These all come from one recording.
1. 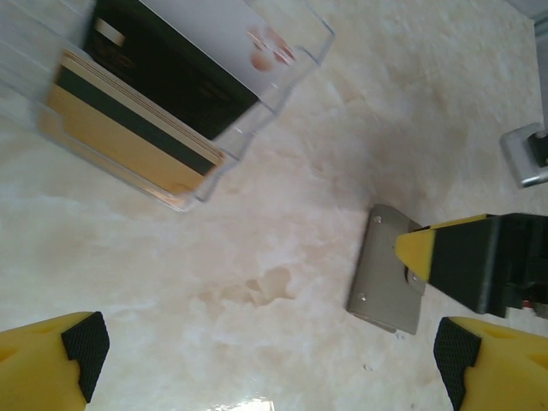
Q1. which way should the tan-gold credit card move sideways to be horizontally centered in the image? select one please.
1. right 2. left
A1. 1.

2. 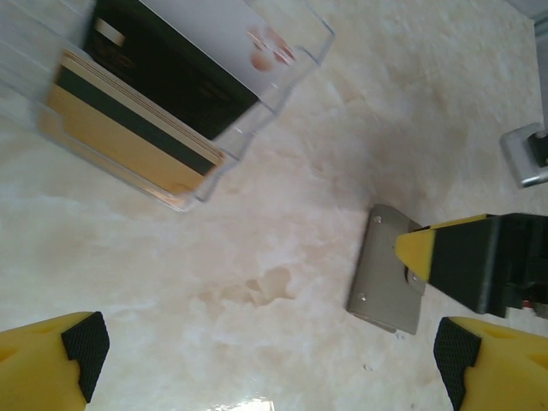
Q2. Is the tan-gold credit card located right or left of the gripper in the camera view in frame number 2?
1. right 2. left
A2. 2.

